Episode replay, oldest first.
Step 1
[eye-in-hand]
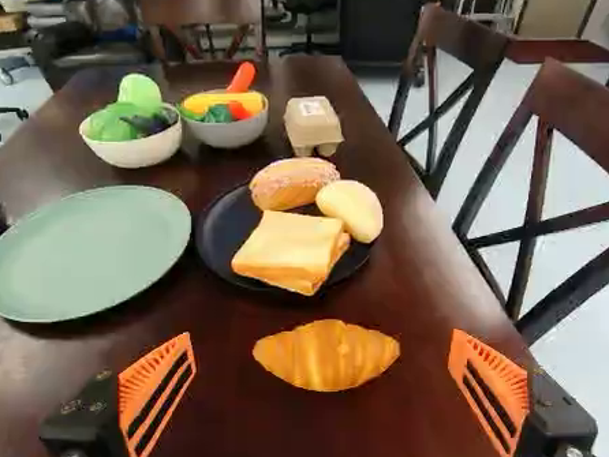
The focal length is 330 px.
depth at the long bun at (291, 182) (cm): 48.2
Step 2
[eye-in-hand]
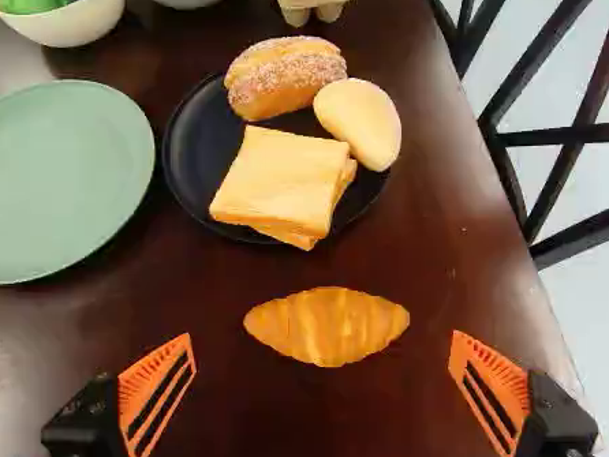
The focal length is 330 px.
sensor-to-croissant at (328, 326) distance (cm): 25.4
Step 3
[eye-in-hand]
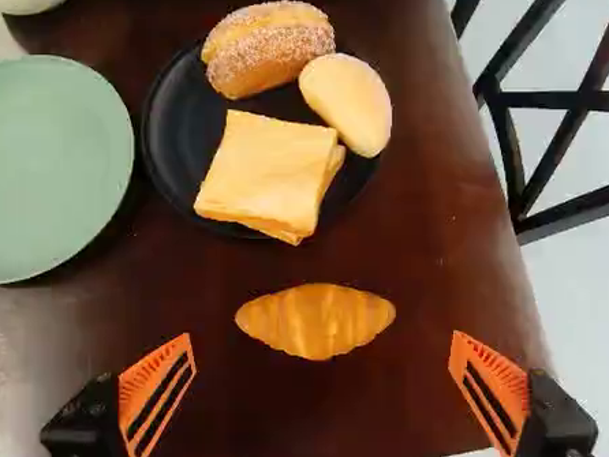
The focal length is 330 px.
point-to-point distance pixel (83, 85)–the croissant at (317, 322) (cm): 36.2
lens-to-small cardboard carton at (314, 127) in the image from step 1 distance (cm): 60.5
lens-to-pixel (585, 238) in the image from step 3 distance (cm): 104.1
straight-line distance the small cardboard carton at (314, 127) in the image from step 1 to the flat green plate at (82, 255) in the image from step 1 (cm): 41.0
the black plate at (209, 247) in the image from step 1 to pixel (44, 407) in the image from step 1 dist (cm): 23.6
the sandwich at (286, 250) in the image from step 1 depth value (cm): 38.1
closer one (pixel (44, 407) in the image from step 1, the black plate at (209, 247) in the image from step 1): pixel (44, 407) in the image from step 1
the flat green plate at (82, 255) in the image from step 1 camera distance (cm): 44.4
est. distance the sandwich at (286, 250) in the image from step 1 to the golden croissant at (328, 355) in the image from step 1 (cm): 13.9
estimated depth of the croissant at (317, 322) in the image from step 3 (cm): 26.6
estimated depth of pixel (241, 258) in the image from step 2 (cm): 33.3
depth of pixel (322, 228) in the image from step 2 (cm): 28.3
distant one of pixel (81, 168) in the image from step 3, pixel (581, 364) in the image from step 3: pixel (581, 364) in the image from step 3
